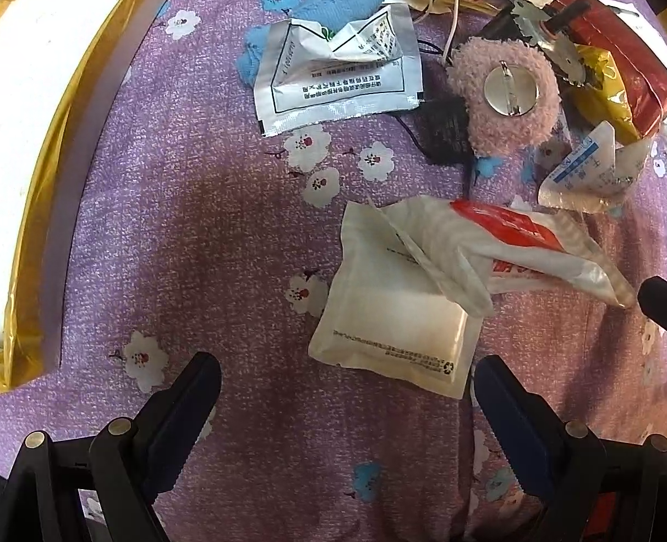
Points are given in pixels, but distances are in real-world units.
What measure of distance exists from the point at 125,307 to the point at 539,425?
0.166m

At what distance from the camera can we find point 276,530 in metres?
0.130

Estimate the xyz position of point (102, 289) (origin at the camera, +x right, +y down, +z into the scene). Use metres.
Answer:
(-0.112, 0.009, 0.137)

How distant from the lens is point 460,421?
14.5 cm

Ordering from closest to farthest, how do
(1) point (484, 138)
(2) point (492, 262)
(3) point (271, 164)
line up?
(2) point (492, 262) → (1) point (484, 138) → (3) point (271, 164)

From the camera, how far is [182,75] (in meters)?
0.148

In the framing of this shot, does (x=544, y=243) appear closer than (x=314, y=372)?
Yes

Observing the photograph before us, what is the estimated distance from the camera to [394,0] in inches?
6.26

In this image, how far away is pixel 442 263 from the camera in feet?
0.341

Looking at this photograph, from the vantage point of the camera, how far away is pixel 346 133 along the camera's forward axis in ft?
0.512

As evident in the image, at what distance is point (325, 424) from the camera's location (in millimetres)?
141

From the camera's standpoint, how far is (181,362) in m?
0.138

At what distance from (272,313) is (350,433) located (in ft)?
0.211

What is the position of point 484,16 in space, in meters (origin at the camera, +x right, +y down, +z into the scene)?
(0.105, -0.182, 0.173)

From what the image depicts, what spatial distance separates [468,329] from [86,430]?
0.200m

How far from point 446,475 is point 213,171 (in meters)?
0.185

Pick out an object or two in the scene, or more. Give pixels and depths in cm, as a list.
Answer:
- flat white sachet (395, 329): 14.6 cm
- blue cloth (340, 1): 12.6 cm
- red-labelled white wipes pack (511, 246): 10.3 cm
- pink fuzzy puff (506, 92): 11.1 cm
